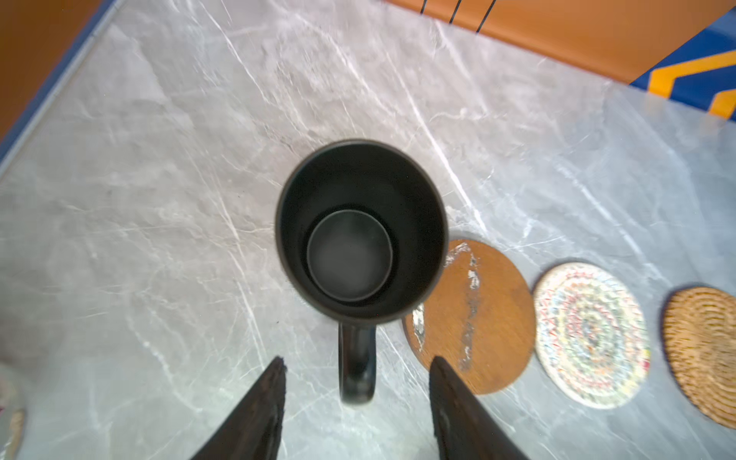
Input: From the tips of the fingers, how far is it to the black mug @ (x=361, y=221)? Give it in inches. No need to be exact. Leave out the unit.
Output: 5
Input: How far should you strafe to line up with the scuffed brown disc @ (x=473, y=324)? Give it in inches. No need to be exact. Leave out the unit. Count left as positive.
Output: -4
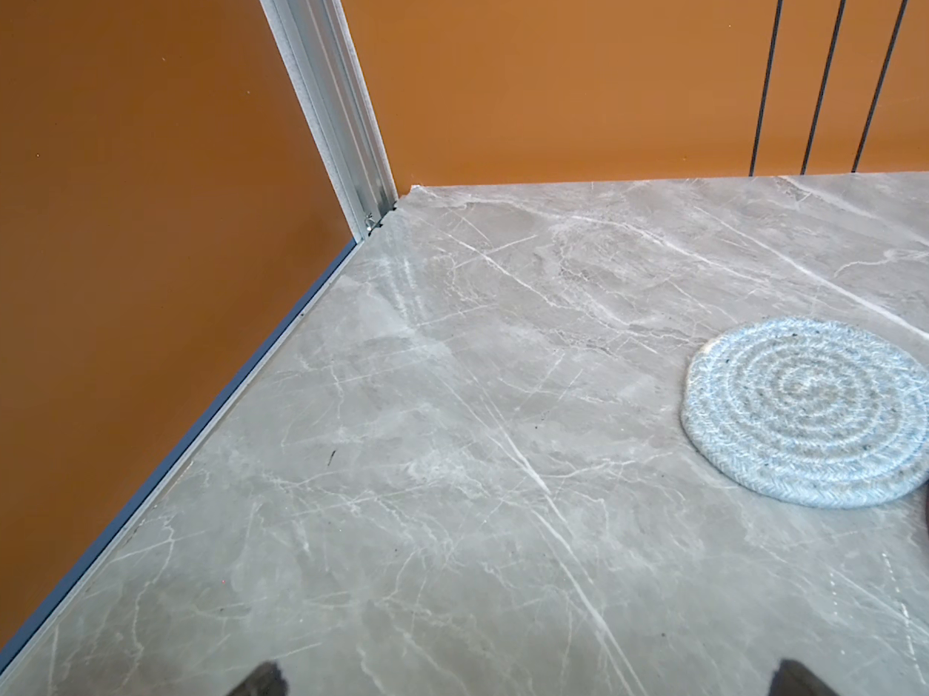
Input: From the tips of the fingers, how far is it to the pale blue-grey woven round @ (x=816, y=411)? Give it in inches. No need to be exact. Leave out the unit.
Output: 7
